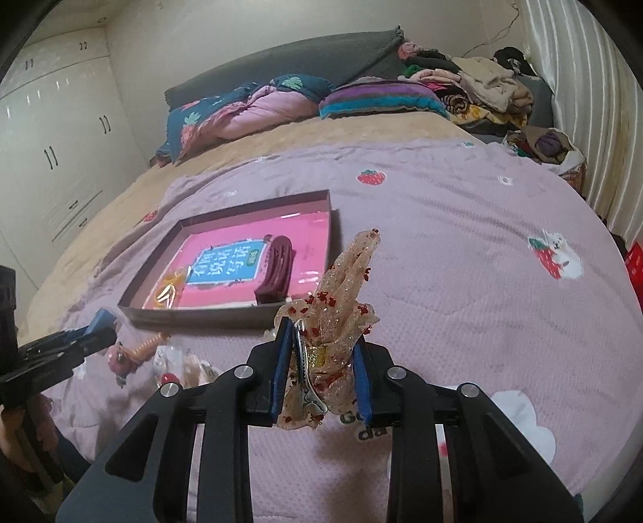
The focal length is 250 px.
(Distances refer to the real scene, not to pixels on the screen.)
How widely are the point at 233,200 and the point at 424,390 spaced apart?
51.7cm

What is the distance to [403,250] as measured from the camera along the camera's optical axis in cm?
29.1

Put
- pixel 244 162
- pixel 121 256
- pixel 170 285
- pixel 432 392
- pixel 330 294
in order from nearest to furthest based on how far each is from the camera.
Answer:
pixel 432 392, pixel 330 294, pixel 170 285, pixel 121 256, pixel 244 162

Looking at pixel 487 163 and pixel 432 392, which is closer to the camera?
pixel 432 392

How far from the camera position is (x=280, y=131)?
104.5 cm

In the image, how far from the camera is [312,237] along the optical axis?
0.35 metres

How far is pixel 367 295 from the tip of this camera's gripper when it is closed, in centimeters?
13.4

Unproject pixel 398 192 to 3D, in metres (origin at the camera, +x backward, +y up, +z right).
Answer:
(-0.395, 0.124, 0.136)

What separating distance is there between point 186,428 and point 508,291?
0.29 meters

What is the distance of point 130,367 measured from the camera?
231 millimetres

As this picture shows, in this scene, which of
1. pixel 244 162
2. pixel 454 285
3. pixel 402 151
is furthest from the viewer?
pixel 244 162

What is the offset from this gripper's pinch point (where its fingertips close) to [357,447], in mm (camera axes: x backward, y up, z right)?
(-19, -101, 28)

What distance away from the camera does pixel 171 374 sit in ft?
0.60

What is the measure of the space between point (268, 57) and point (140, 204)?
1.62 metres

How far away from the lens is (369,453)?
14.2 centimetres

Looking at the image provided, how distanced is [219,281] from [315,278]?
5.37 inches

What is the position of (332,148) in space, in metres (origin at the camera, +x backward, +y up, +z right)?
(-0.638, 0.324, 0.037)

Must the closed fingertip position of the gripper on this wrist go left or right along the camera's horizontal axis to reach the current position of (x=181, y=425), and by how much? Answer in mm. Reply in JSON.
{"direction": "left", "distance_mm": 41}

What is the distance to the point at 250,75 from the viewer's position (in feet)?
5.07

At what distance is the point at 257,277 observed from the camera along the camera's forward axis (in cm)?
31.1

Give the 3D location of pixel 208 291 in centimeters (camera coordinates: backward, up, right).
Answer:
(-30.8, -3.6, -14.9)

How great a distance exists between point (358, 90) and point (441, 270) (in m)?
1.11

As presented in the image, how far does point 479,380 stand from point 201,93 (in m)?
2.47

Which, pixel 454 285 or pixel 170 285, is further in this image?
pixel 170 285

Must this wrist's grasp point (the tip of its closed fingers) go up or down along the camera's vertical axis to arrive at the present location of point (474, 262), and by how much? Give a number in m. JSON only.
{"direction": "up", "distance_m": 0.039}

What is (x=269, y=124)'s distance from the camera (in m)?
1.17

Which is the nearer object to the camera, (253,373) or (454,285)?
(253,373)
